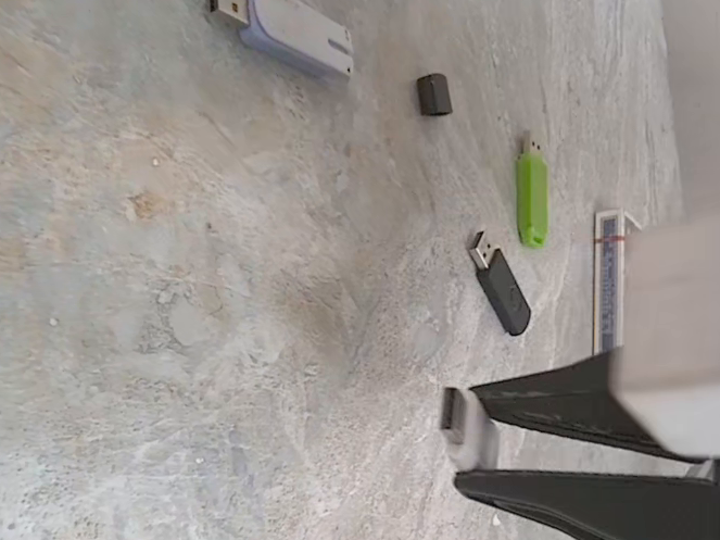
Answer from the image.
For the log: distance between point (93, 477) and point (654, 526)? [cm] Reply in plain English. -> The Euclidean distance from point (93, 477) to point (654, 526) measures 13.9 cm.
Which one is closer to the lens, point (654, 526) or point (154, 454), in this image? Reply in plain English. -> Checking point (654, 526) against point (154, 454), the one with less depth is point (654, 526).
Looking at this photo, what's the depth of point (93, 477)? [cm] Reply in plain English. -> The estimated depth of point (93, 477) from the camera is 18.0 cm.
